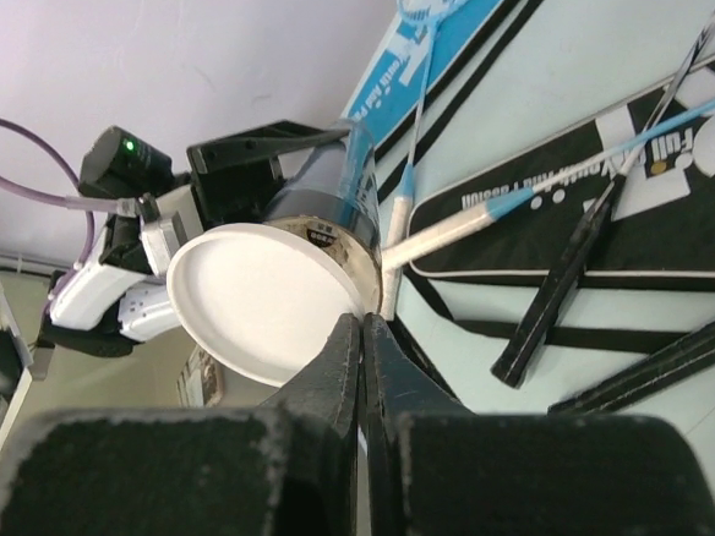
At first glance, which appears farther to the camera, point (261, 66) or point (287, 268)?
point (261, 66)

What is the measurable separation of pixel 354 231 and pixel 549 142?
35.2 centimetres

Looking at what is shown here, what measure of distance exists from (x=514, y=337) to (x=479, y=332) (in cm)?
6.5

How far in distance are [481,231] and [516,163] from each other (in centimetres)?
8.0

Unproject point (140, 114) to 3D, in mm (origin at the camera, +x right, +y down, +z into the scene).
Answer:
(-346, -245, 762)

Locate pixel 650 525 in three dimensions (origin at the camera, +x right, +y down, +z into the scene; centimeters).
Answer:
(1.8, 1.6, 2.9)

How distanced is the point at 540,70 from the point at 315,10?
1.385 ft

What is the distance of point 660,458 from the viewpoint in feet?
0.103

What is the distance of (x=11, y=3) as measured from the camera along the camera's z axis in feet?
2.034

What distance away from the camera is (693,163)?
36.4 centimetres

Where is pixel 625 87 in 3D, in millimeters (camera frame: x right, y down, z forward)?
(246, -166, 430)

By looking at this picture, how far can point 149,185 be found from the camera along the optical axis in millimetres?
428

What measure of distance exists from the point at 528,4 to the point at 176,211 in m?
0.459

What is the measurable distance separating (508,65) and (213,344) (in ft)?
1.699

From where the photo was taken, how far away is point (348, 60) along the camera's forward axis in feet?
2.745

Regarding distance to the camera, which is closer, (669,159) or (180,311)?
(180,311)

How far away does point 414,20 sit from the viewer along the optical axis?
2.259 ft

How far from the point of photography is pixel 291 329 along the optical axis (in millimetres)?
158

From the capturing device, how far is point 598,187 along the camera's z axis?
1.384 ft

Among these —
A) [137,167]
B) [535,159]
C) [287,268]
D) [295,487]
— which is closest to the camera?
[295,487]

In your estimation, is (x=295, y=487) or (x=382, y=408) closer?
(x=295, y=487)

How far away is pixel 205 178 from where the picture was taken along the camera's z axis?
0.384 m

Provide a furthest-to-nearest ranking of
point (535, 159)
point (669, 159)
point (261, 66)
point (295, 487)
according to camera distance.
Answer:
point (261, 66) → point (535, 159) → point (669, 159) → point (295, 487)
